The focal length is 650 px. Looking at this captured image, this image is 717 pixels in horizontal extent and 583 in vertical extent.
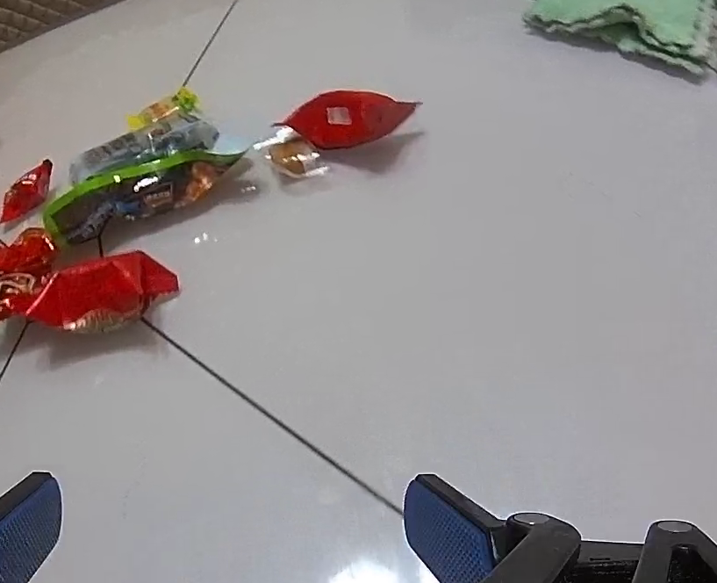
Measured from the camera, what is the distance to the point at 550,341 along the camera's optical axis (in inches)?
10.22

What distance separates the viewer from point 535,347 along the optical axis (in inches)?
10.22

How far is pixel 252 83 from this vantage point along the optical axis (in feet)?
1.356

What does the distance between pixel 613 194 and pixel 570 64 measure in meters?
0.121

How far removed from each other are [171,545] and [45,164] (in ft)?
0.806

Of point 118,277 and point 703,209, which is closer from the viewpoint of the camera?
point 118,277

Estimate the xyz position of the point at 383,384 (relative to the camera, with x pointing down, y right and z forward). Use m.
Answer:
(0.036, 0.010, 0.256)

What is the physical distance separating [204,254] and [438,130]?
0.146 metres

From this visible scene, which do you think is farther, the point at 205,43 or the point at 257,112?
the point at 205,43

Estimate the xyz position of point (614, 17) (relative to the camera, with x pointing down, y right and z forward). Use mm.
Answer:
(-174, 171, 374)

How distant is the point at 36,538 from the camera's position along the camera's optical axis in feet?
0.330

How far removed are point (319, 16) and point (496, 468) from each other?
14.43 inches

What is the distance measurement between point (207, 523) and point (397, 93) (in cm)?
27.0

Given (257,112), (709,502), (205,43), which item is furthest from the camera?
(205,43)

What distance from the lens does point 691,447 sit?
222 millimetres

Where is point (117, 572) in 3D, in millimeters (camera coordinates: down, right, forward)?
(104, -86, 215)

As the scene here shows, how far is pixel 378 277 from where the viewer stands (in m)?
0.293

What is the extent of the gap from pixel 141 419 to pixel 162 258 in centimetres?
9.2

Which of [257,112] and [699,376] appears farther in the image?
[257,112]

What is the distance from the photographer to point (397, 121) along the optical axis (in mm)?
338

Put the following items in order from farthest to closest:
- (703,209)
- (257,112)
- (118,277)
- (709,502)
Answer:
(257,112) → (703,209) → (118,277) → (709,502)

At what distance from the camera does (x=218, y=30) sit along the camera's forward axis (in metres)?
0.476

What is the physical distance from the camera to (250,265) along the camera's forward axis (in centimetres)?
30.6
